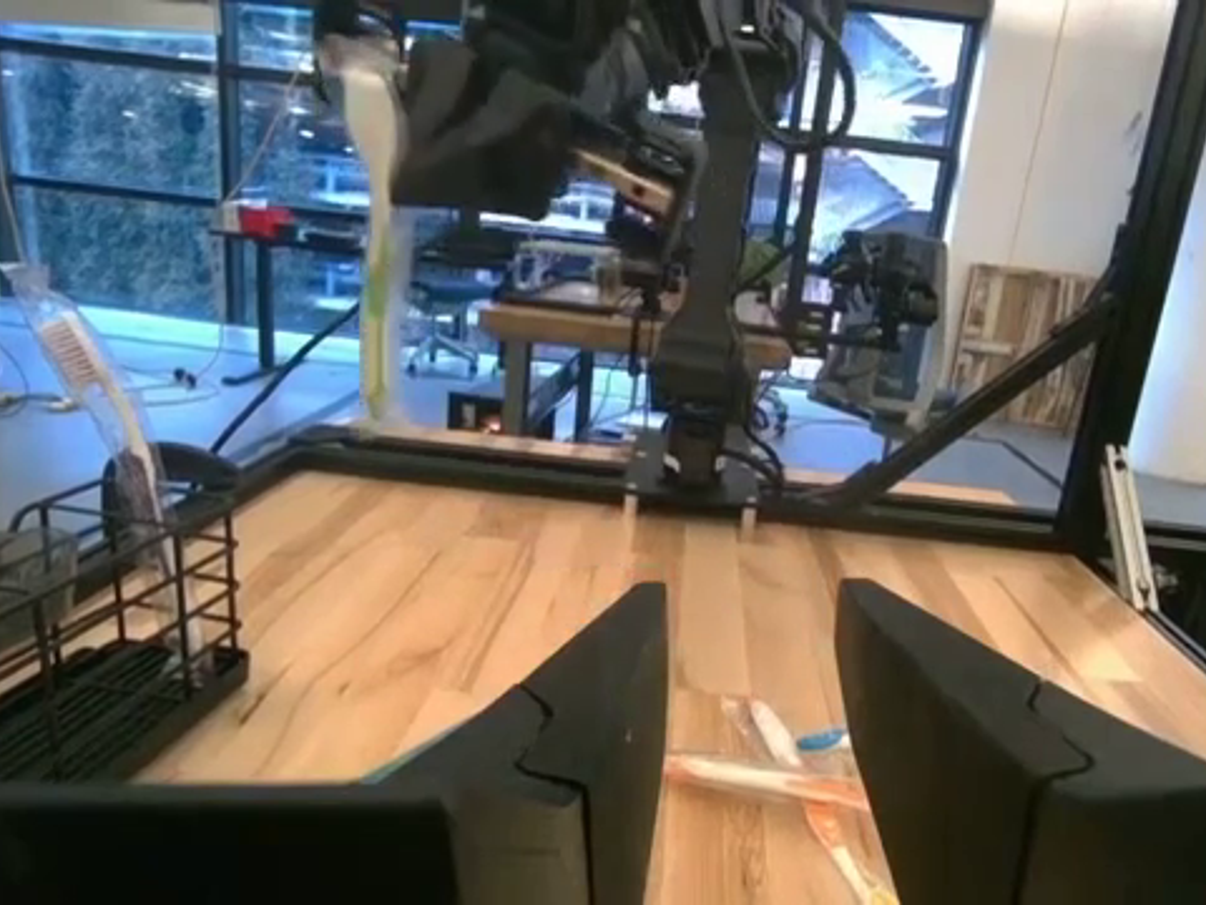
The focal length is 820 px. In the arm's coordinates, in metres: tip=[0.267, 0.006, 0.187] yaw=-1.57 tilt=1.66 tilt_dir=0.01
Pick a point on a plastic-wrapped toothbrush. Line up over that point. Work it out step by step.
Plastic-wrapped toothbrush: pixel (69, 343)
Spot straight below the gripper: below the picture
Error right in the picture ~ -0.267 m
Error up in the picture ~ 0.235 m
Picture right, in the arm's axes = (cos(yaw), sin(yaw)) = (cos(-1.57), sin(-1.57)) = (0.001, -1.000)
Picture up, in the arm's axes = (-sin(yaw), cos(yaw)) = (1.000, 0.001)
Move = error right * picture right + error up * picture up = -0.267 * (0.001, -1.000) + 0.235 * (1.000, 0.001) = (0.235, 0.267) m
Goal = tip + move = (0.267, 0.006) + (0.235, 0.267) = (0.502, 0.273) m
Distance to move = sqrt(0.235**2 + 0.267**2) = 0.356 m
Lined up to begin with (within 0.02 m)? 0.356 >= 0.02, so no
